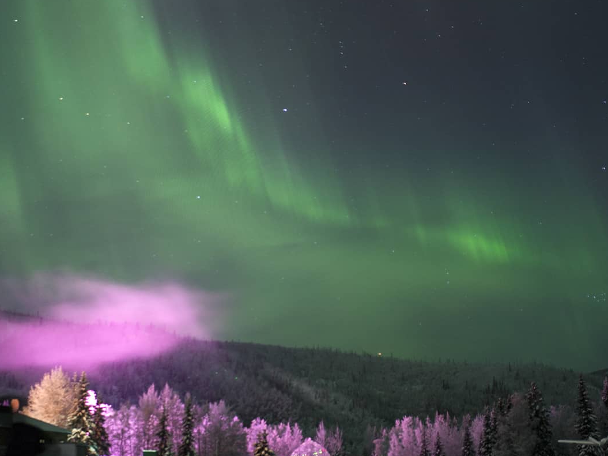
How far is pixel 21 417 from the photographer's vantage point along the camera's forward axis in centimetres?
666

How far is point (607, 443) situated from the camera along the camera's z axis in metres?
53.3

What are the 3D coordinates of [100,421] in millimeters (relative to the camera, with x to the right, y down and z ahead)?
(-21168, 20013, 74694)

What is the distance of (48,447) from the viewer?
6930mm

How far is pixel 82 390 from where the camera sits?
72.0 meters

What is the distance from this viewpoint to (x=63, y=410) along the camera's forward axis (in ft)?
261

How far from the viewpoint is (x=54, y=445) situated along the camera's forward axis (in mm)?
6963

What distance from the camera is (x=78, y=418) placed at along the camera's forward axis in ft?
230

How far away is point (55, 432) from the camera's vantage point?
147 feet

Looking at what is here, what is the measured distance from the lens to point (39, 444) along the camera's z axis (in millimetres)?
6864
